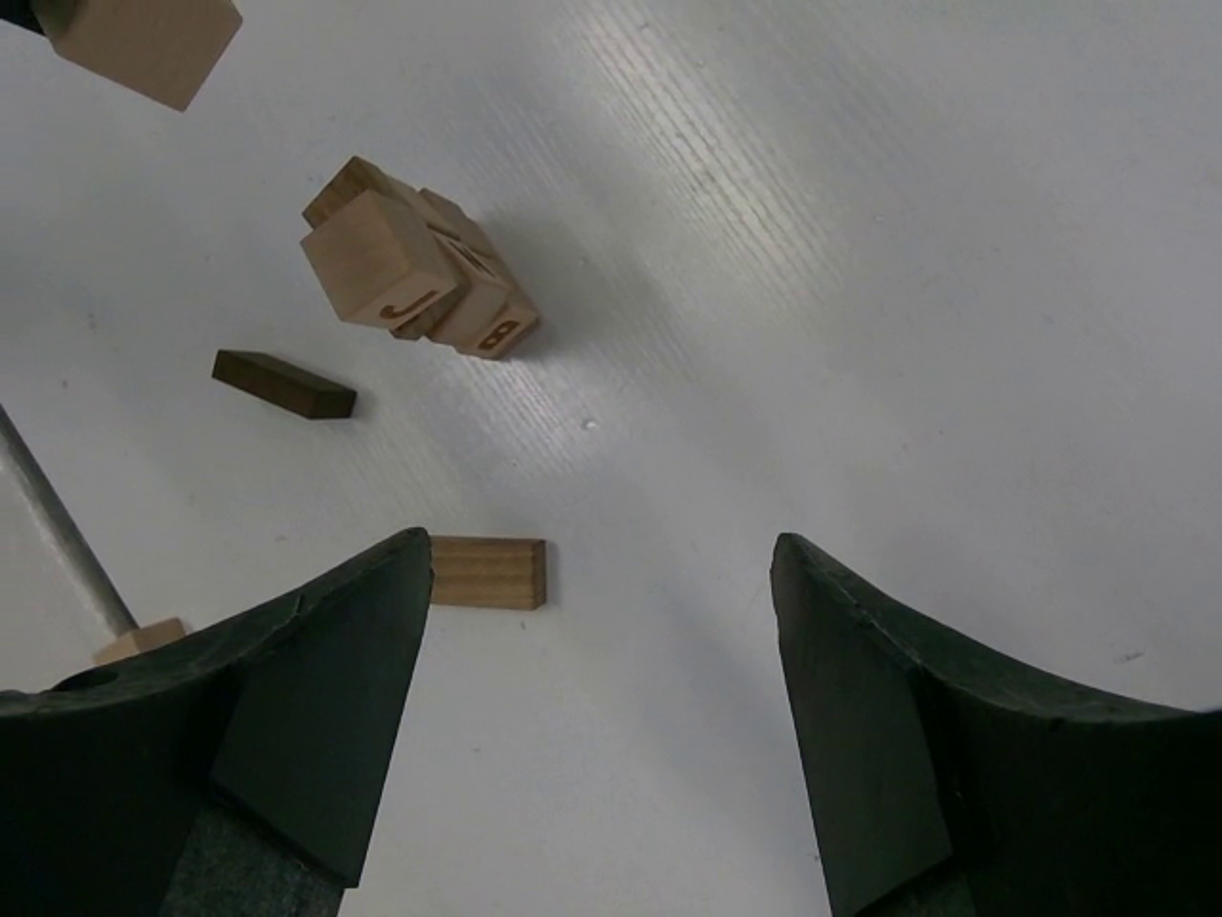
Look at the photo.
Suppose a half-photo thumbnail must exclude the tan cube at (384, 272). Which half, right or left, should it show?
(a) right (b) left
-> a
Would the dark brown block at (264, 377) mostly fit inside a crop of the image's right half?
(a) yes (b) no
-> b
